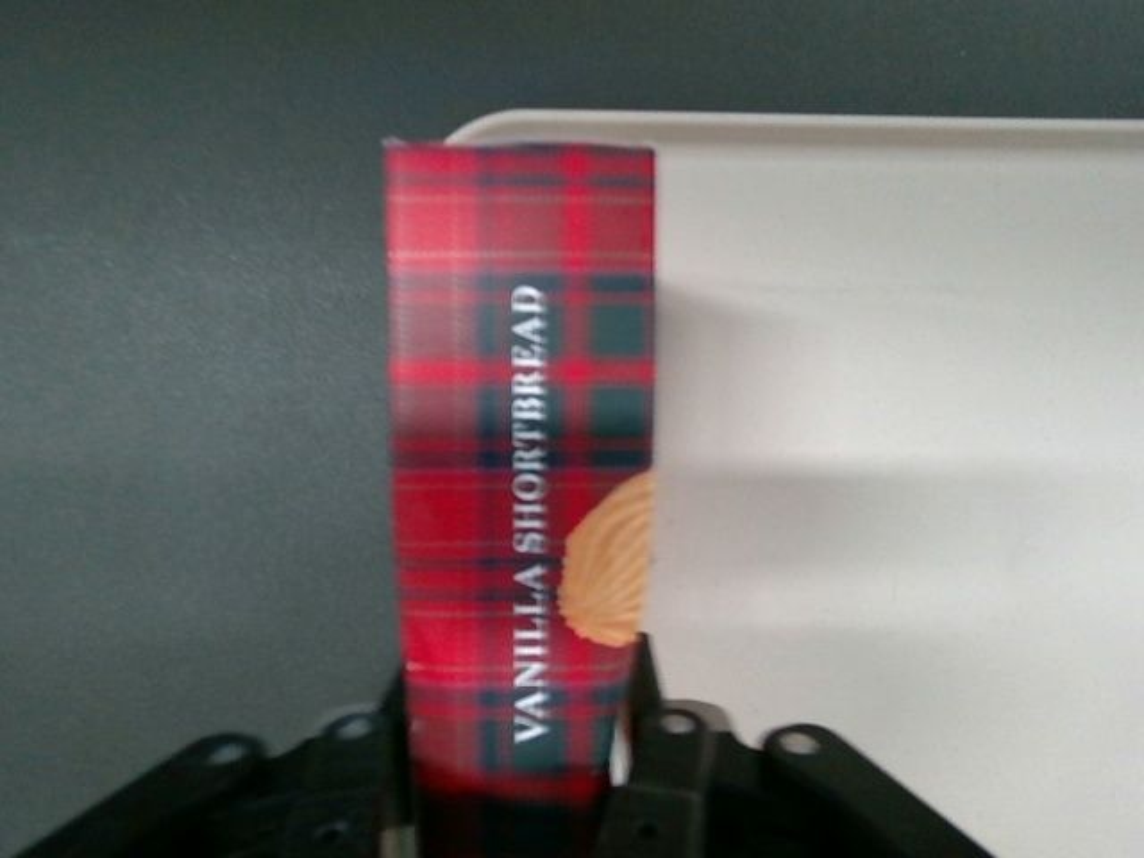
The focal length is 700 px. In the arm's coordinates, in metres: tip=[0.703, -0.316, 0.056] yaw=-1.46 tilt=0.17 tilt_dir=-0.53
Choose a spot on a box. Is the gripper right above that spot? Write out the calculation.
Box: pixel (519, 449)
Going straight down, the gripper lands at: (525, 660)
Gap right in the image ≈ -0.001 m
Gap up in the image ≈ 0.052 m
Image right, in the arm's axes = (cos(yaw), sin(yaw)) = (cos(-1.46), sin(-1.46)) = (0.111, -0.994)
Image up, in the arm's axes = (-sin(yaw), cos(yaw)) = (0.994, 0.111)
Move = gap right · image right + gap up · image up = -0.001 · (0.111, -0.994) + 0.052 · (0.994, 0.111) = (0.052, 0.007) m
New position = tip + move = (0.703, -0.316) + (0.052, 0.007) = (0.755, -0.309) m
Distance to move = √(0.052² + 0.007²) = 0.052 m
Lined up (within 0.02 m)? 0.052 ≥ 0.02, so no
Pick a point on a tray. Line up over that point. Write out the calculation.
Tray: pixel (896, 449)
Going straight down, the gripper lands at: (525, 660)
Gap right in the image ≈ 0.120 m
Gap up in the image ≈ 0.045 m
Image right, in the arm's axes = (cos(yaw), sin(yaw)) = (cos(-1.46), sin(-1.46)) = (0.111, -0.994)
Image up, in the arm's axes = (-sin(yaw), cos(yaw)) = (0.994, 0.111)
Move = gap right · image right + gap up · image up = 0.120 · (0.111, -0.994) + 0.045 · (0.994, 0.111) = (0.058, -0.114) m
New position = tip + move = (0.703, -0.316) + (0.058, -0.114) = (0.761, -0.430) m
Distance to move = √(0.058² + (-0.114)²) = 0.128 m
Already lined up (within 0.02 m)? 0.128 ≥ 0.02, so no
